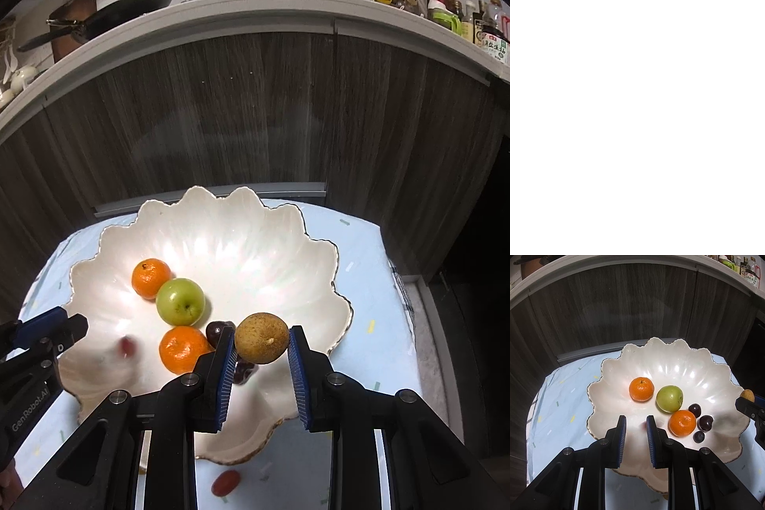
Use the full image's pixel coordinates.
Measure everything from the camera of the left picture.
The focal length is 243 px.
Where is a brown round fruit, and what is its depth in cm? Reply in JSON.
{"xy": [261, 338], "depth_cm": 10.9}
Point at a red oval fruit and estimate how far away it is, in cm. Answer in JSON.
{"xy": [127, 346], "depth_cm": 22.6}
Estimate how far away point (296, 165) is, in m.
0.450
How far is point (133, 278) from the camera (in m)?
0.244
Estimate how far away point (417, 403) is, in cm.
5.5
